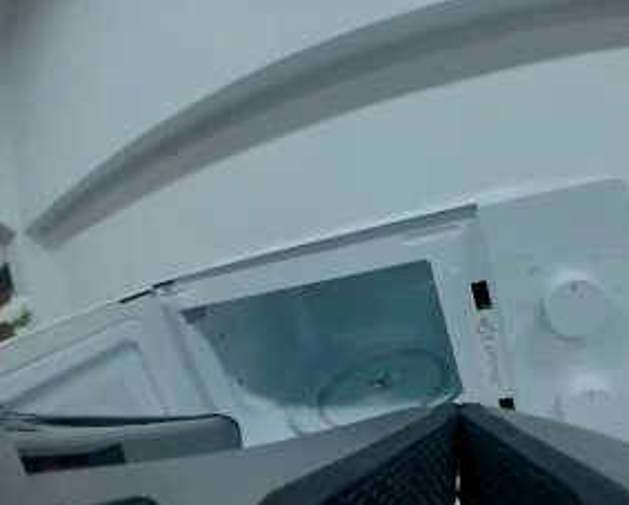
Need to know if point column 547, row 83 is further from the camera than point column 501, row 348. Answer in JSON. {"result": true}
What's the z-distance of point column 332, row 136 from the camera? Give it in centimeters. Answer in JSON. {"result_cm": 101}
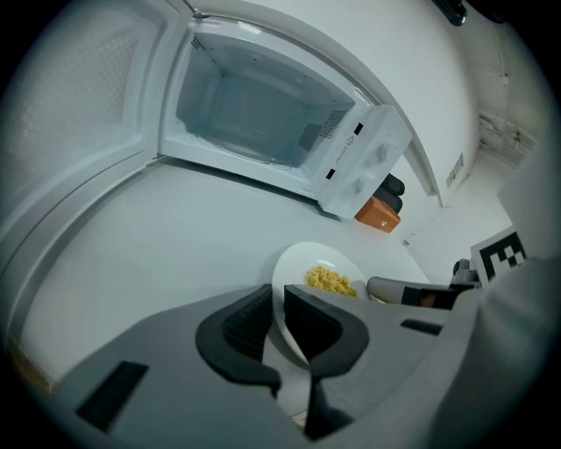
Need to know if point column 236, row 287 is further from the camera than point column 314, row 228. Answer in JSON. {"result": false}
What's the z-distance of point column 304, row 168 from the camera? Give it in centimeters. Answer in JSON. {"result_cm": 29}
